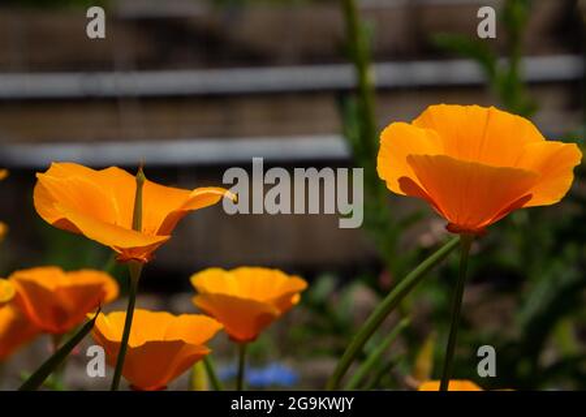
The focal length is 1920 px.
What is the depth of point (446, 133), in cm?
61.2
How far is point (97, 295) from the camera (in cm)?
69.4
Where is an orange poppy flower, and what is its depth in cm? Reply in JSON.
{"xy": [115, 207], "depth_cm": 61.8}
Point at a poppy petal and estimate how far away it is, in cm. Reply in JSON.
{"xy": [470, 189], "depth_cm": 58.7}
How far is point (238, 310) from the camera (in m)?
0.676
